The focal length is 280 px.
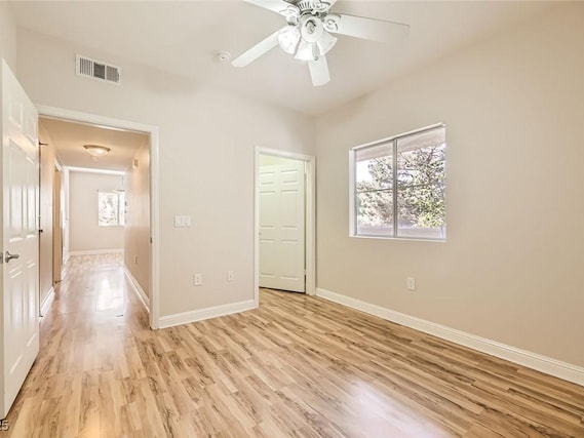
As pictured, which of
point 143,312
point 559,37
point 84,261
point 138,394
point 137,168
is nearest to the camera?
point 138,394

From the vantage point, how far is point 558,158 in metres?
2.11

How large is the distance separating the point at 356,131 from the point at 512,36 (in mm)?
1600

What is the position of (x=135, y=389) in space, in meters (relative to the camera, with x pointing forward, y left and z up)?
(1.81, 1.04, -1.13)

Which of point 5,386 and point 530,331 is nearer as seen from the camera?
point 5,386

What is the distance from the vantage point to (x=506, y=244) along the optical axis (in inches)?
92.7

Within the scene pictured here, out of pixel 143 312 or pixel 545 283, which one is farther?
pixel 143 312

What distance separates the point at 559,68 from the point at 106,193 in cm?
1027

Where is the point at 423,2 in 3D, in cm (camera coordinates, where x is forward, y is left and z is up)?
(201, -92, 153)

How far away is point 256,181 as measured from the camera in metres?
3.51

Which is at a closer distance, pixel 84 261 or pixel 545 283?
pixel 545 283

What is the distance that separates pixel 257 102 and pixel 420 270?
2738 mm

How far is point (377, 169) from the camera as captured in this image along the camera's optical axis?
3417 millimetres

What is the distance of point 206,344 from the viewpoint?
2.51 m

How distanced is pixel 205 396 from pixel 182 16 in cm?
271

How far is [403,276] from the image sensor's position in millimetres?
3047

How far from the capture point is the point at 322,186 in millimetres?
4026

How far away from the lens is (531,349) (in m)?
2.23

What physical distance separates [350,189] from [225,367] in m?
2.50

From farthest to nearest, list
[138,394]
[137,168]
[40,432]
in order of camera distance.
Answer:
[137,168] > [138,394] > [40,432]

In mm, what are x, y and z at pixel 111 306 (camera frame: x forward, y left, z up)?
(3531, 2365, -1135)

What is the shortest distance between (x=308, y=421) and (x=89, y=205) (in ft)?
31.2

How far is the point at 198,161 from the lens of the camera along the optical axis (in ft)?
10.1
